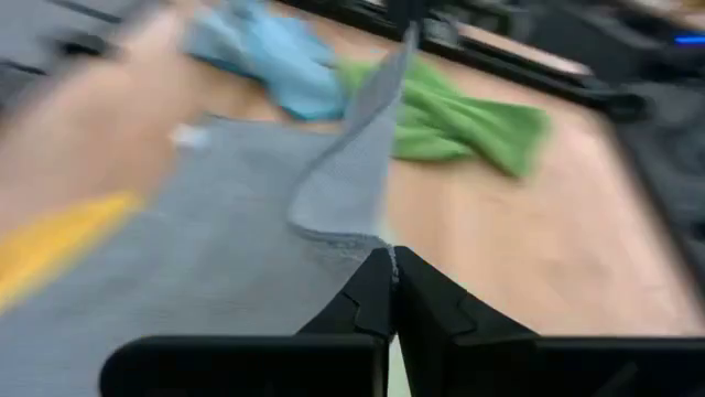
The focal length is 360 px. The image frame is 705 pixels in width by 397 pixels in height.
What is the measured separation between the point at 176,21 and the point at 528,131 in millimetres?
475

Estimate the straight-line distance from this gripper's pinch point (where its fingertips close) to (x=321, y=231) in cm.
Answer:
18.9

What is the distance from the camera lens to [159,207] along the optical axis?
0.29 m

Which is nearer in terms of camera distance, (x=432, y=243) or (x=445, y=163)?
(x=432, y=243)

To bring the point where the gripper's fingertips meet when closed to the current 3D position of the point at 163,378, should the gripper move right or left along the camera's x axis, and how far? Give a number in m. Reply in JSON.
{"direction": "left", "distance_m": 0.030}

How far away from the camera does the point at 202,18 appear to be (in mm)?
410

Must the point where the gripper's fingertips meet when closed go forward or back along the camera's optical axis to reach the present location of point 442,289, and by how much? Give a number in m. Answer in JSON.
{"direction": "back", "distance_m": 0.033}

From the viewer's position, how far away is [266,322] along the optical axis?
0.25 metres

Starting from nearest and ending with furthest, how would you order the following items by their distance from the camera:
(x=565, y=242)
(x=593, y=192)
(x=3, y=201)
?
(x=3, y=201), (x=565, y=242), (x=593, y=192)

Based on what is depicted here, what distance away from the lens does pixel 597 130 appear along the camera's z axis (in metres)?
0.59

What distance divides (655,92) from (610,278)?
3289 millimetres

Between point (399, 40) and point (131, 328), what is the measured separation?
555mm

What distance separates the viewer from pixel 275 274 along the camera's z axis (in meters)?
0.28

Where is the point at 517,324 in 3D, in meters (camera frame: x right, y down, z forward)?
(0.029, 0.022, 0.062)

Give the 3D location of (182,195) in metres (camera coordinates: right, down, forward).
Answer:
(-0.147, -0.004, 0.304)

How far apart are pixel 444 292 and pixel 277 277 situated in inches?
8.68

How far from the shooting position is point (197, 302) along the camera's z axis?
0.824ft

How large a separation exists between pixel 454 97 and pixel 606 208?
0.25 metres

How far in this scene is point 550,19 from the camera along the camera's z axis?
175.2 centimetres

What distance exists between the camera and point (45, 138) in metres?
0.31

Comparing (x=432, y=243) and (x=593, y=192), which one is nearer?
(x=432, y=243)

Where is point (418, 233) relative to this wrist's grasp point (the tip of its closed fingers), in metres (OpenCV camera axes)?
(0.053, 0.014, 0.243)

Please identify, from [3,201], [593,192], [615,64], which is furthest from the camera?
[615,64]

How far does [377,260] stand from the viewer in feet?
0.31

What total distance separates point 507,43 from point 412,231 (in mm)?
566

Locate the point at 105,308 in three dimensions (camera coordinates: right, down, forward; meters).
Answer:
(-0.163, 0.071, 0.231)

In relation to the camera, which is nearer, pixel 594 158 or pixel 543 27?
pixel 594 158
